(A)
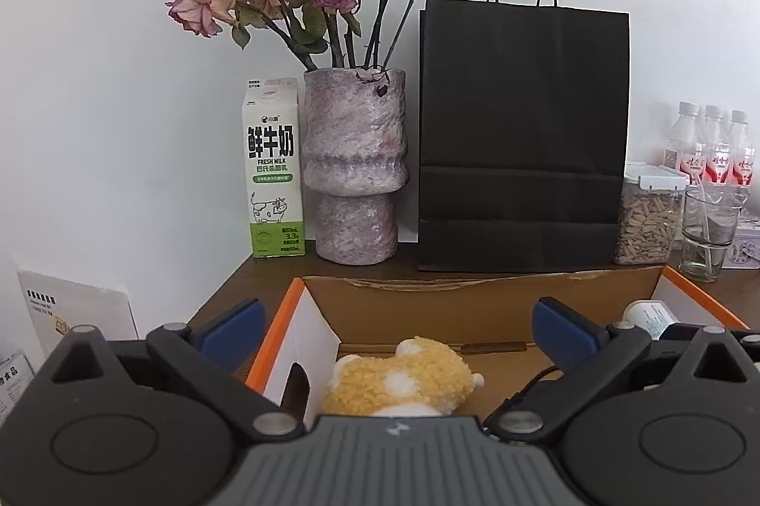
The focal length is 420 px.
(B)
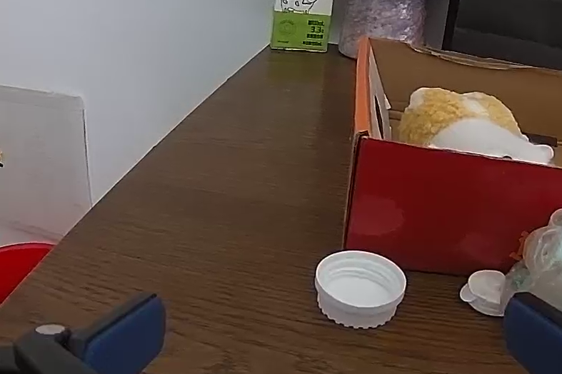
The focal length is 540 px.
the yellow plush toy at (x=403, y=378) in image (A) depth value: 0.23 meters
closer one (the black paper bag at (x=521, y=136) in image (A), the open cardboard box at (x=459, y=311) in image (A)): The open cardboard box
